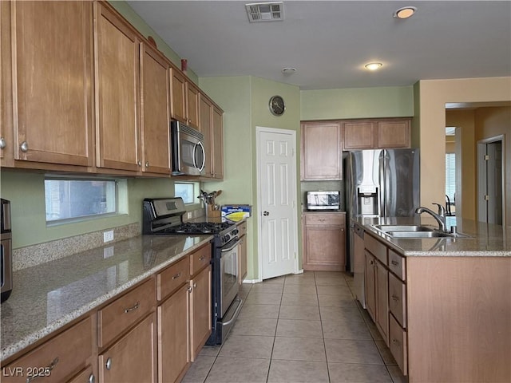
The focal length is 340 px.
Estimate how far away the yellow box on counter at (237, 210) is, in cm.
415.2
